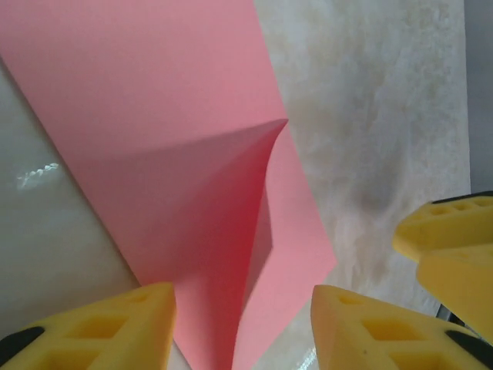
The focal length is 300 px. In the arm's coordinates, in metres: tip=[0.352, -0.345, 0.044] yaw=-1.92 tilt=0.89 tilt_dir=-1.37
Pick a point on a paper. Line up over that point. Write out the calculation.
Paper: at (169, 177)
Where the gripper would land: (194, 279)
Offset right in the picture ≈ -0.010 m
Offset up in the picture ≈ 0.037 m
Picture right, in the arm's axes = (cos(yaw), sin(yaw)) = (cos(-1.92), sin(-1.92)) = (-0.342, -0.940)
Picture up, in the arm's axes = (-sin(yaw), cos(yaw)) = (0.940, -0.342)
Move = offset right · picture right + offset up · picture up = -0.010 · (-0.342, -0.940) + 0.037 · (0.940, -0.342) = (0.038, -0.003) m
Target = tip + move = (0.352, -0.345) + (0.038, -0.003) = (0.390, -0.348) m
Length of the move = √(0.038² + (-0.003)²) = 0.038 m
Lined up before moving (within 0.02 m)? 0.038 ≥ 0.02, so no
